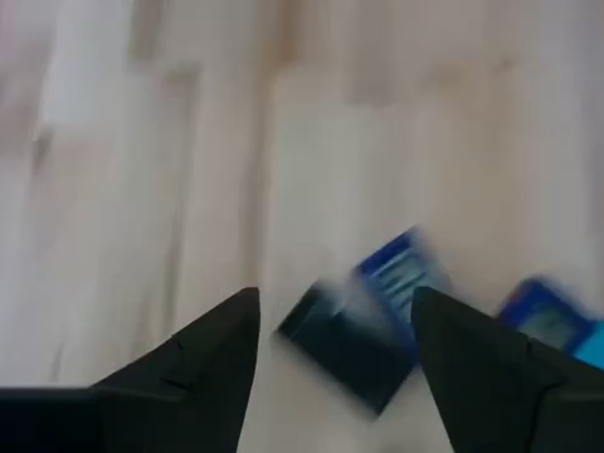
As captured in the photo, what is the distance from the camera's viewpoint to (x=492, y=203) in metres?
0.221

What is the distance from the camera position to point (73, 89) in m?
0.237

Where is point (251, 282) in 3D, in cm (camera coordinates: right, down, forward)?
(-2.7, 2.9, 21.3)

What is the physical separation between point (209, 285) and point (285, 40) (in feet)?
0.490

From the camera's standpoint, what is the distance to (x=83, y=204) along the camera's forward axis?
22.2 centimetres

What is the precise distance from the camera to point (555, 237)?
21.7 cm

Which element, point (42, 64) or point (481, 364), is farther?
point (42, 64)

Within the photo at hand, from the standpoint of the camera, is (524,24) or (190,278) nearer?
(190,278)

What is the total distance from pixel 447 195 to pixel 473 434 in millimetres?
163

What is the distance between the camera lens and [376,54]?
24.0cm

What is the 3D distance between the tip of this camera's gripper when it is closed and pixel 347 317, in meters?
0.088

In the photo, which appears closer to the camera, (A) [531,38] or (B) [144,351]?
(B) [144,351]

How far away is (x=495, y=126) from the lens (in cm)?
23.0

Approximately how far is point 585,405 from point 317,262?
16.7 centimetres

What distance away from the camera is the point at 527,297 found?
198 millimetres

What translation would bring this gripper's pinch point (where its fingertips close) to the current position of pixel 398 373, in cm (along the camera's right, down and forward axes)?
(3.4, 4.8, 7.8)

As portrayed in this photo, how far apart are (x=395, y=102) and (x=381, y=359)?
0.141 metres

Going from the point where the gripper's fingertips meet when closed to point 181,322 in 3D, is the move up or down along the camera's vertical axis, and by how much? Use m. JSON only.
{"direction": "down", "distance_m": 0.029}

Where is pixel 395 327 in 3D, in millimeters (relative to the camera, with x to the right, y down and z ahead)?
(45, 49, 196)

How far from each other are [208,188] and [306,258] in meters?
0.066

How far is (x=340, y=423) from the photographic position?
0.198 m

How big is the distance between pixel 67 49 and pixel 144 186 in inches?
3.98

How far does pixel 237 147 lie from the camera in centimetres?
22.9

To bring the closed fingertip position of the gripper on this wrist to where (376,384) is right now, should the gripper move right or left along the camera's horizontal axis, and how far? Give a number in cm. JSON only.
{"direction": "right", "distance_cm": 2.4}

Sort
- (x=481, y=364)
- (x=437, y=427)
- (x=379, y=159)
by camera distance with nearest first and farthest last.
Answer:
(x=481, y=364) < (x=437, y=427) < (x=379, y=159)

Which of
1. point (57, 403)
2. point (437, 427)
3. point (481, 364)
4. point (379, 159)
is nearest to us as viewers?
point (57, 403)

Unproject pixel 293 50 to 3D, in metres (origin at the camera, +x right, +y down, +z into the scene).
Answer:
(-0.005, -0.104, 0.241)
